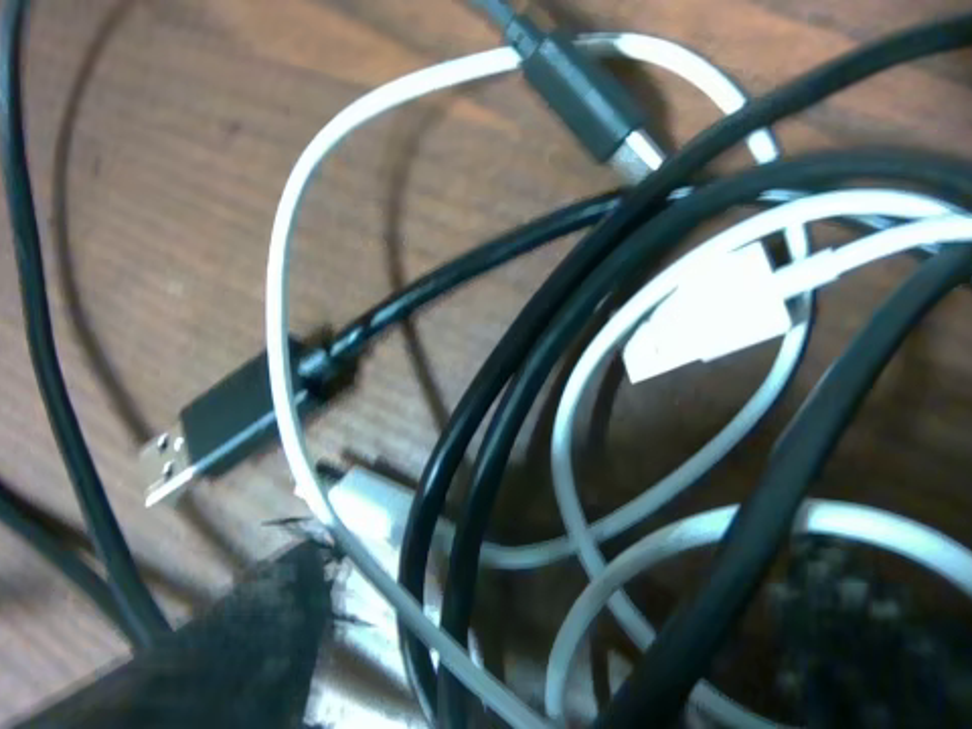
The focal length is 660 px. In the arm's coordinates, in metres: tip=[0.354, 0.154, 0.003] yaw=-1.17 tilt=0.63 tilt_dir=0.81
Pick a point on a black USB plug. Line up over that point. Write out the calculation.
Black USB plug: pixel (227, 428)
Spot straight below the gripper: (567, 583)
Gap right in the image: about -0.065 m
Gap up in the image: about 0.025 m
Image right, in the arm's axes = (cos(yaw), sin(yaw)) = (cos(-1.17), sin(-1.17)) = (0.390, -0.921)
Image up, in the arm's axes = (-sin(yaw), cos(yaw)) = (0.921, 0.390)
Move = gap right * image right + gap up * image up = -0.065 * (0.390, -0.921) + 0.025 * (0.921, 0.390) = (-0.002, 0.070) m
Goal = tip + move = (0.354, 0.154) + (-0.002, 0.070) = (0.352, 0.224) m
Distance to move = sqrt((-0.002)^2 + 0.070^2) = 0.070 m
Lined up before the move (within 0.02 m)? 0.070 >= 0.02, so no
